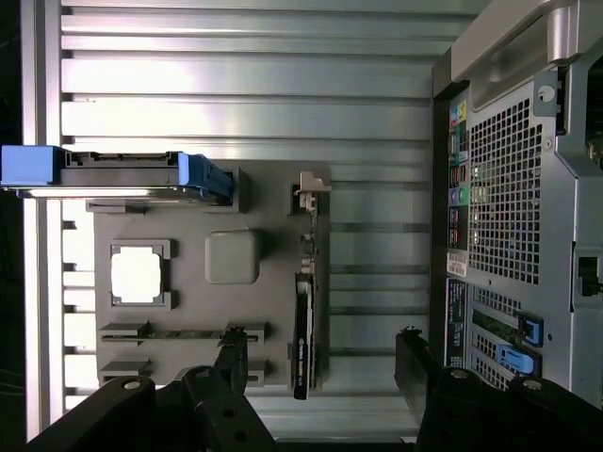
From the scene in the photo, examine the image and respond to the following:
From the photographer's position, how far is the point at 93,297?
35.2 centimetres

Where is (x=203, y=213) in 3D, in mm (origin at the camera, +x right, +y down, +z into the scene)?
(-89, -16, 344)

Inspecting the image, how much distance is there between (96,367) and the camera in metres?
0.345

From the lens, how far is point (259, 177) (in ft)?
1.132

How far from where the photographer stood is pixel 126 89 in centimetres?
34.7

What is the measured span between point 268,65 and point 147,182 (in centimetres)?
20.4

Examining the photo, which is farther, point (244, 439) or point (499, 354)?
point (499, 354)

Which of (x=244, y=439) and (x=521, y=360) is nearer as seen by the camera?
(x=244, y=439)

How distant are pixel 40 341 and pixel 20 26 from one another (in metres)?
0.307

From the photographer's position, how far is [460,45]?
0.280 metres

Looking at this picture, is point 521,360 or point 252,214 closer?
point 521,360

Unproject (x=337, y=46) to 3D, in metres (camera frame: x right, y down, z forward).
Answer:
(0.035, -0.171, 0.343)

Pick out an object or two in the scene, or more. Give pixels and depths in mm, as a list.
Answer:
- gpu [304,330]: 272 mm

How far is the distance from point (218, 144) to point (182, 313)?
161 mm

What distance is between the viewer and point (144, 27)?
0.345 m

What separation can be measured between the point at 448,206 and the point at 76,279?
0.354 metres

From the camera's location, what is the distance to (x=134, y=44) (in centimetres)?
34.5

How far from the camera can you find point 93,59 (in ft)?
1.138
